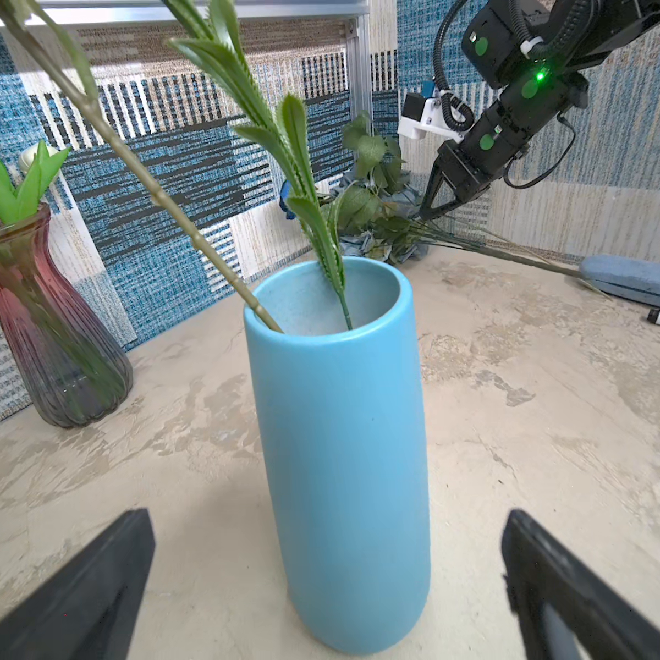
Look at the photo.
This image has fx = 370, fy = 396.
Going 2.5 cm along the direction the fingers point: short of the blue vase @ (341, 457) still? Answer yes or no. -> yes
How far does the blue vase @ (341, 457) sit to either side of the jaws? -> right by 0.8 cm
